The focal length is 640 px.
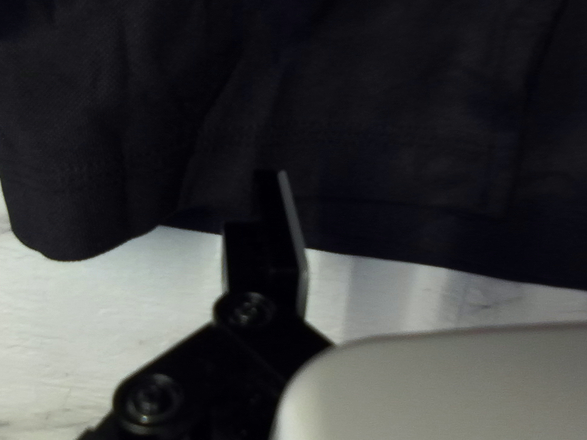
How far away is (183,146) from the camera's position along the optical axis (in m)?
0.171

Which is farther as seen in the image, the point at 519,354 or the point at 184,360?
the point at 184,360

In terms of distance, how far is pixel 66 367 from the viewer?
0.815ft

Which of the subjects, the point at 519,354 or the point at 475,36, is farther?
the point at 475,36

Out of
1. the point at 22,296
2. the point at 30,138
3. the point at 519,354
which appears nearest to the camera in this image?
the point at 519,354

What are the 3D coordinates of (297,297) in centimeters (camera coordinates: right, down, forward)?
(0.0, 1.3, 11.3)

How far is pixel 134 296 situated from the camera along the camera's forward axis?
22.8 centimetres

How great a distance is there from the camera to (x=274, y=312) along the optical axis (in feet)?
0.353

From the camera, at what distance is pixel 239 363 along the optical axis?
102 mm

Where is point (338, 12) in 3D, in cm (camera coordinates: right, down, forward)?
(1.1, -5.4, 16.7)

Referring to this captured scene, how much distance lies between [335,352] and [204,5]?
0.101 metres

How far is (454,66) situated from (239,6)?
60 millimetres

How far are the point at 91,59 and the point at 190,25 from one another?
0.085ft

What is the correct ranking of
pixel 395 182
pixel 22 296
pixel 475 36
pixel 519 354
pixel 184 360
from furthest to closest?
pixel 22 296
pixel 395 182
pixel 475 36
pixel 184 360
pixel 519 354

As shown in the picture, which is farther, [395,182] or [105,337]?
[105,337]

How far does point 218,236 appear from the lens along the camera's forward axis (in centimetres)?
21.5

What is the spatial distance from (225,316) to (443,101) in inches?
4.13

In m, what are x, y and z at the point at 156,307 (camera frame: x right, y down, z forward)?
(-0.050, 0.032, 0.231)

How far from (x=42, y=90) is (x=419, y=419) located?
0.120m

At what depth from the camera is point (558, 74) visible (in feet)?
0.603

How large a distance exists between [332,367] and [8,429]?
0.241 metres

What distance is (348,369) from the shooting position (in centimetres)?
8.0

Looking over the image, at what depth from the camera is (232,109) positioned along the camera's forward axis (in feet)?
0.572
